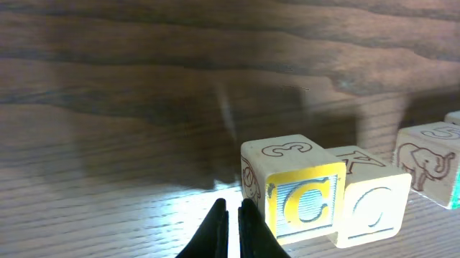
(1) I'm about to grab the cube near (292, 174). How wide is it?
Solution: 0.039 m
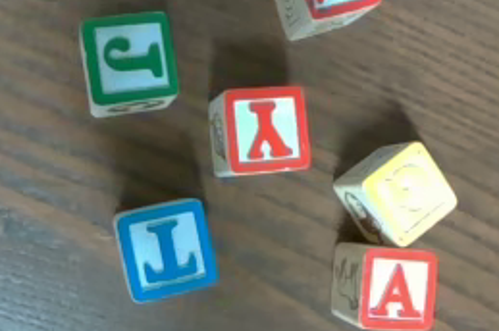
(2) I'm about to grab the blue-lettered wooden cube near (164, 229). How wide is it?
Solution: 0.031 m
